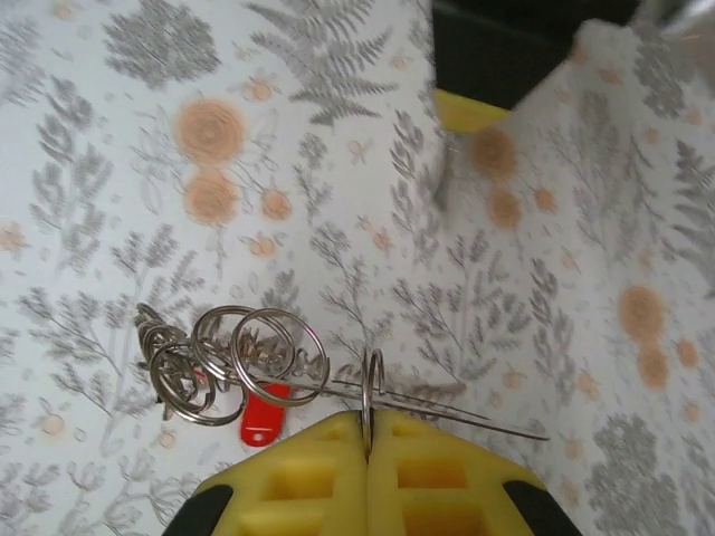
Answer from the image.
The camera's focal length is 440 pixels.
Q: What's the distance to the surface at x=679, y=168 from the camera position? Round it. Say it as you would aloud.
A: thirty-seven centimetres
Q: What's the distance to the surface at x=521, y=411 from the camera position? Round it. Say it as you would aloud.
A: thirty centimetres
Q: What's the distance to the surface at x=369, y=209 from the camera position? Round it. Say it as you would aloud.
A: twenty-eight centimetres
Q: What's the distance to the surface at x=322, y=328 from the camera position? Round it. Say it as you would aloud.
A: twenty-six centimetres
Q: What's the distance to the surface at x=247, y=420 from the camera position? Round it. Say it as you would aloud.
A: twenty-three centimetres
